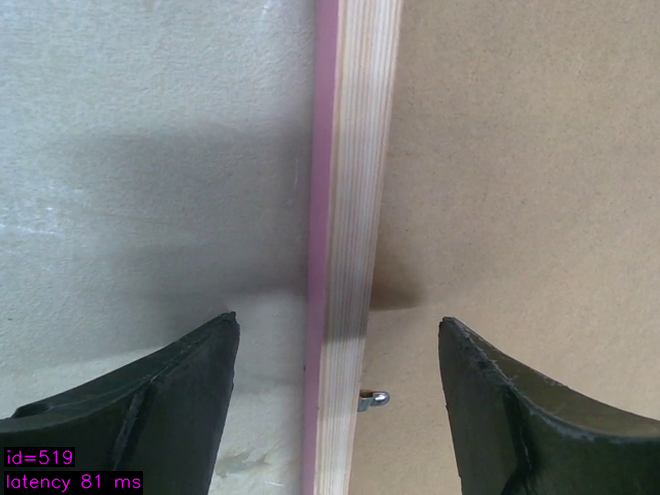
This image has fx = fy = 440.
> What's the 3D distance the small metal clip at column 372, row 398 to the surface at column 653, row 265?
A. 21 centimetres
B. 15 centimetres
B
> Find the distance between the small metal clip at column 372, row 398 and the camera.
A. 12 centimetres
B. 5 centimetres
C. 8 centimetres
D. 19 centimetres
D
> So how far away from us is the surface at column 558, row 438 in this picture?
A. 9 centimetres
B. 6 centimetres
B
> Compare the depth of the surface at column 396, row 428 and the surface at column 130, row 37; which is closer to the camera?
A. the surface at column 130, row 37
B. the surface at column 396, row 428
A
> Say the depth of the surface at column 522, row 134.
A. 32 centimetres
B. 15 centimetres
B
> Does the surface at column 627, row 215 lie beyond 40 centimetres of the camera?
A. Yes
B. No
B
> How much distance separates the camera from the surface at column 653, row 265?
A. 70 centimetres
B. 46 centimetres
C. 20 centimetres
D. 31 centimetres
C
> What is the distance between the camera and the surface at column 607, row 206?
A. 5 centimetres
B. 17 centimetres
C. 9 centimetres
B
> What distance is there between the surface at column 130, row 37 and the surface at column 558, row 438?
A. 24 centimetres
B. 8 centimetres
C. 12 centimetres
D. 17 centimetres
C
